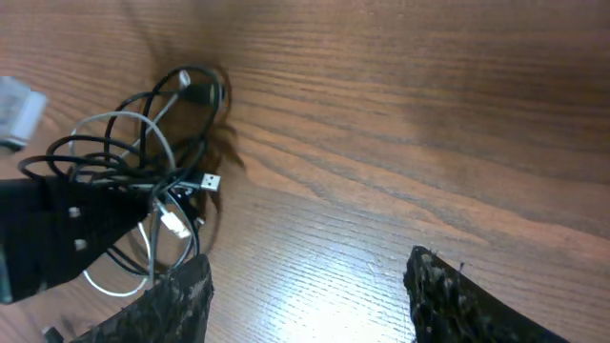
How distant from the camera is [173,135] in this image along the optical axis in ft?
0.952

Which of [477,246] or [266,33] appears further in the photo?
[266,33]

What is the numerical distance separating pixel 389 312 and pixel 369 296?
16mm

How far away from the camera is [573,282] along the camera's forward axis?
0.166 metres

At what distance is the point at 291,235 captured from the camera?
9.27 inches

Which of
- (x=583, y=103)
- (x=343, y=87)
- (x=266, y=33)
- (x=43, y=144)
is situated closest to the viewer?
(x=583, y=103)

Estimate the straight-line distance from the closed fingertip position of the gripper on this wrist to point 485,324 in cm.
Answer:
5.2

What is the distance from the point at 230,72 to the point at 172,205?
0.417ft

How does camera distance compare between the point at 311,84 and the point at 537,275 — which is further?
the point at 311,84

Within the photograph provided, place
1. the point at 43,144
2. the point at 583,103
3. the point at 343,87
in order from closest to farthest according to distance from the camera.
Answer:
the point at 583,103, the point at 343,87, the point at 43,144

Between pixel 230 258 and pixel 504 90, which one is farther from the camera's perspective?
pixel 230 258

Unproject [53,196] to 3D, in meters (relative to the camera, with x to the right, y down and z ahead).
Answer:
(-0.149, 0.016, 0.184)

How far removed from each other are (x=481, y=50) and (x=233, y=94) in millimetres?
185

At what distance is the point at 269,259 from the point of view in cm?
24.2

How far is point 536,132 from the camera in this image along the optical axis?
0.578 feet

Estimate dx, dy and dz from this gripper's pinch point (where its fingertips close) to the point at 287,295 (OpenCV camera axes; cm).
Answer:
(-1.1, 6.1, 14.0)

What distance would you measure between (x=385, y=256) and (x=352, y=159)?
0.229 ft

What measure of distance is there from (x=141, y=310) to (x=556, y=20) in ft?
0.786

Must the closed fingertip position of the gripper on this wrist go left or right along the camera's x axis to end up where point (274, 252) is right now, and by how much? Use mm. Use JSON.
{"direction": "left", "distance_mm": 22}

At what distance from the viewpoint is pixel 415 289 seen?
0.091 meters

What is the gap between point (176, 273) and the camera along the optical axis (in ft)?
0.258

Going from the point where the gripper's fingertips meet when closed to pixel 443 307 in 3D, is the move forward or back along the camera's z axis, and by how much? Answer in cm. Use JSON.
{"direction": "back", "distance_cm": 2.2}

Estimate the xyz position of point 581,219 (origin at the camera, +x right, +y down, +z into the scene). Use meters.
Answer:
(0.151, 0.027, 0.166)

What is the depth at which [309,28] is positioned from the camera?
0.782 feet

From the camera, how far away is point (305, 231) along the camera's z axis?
0.758 ft

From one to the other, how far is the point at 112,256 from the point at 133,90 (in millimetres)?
170

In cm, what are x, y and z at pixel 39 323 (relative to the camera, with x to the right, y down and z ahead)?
(-31.1, 18.2, 36.4)
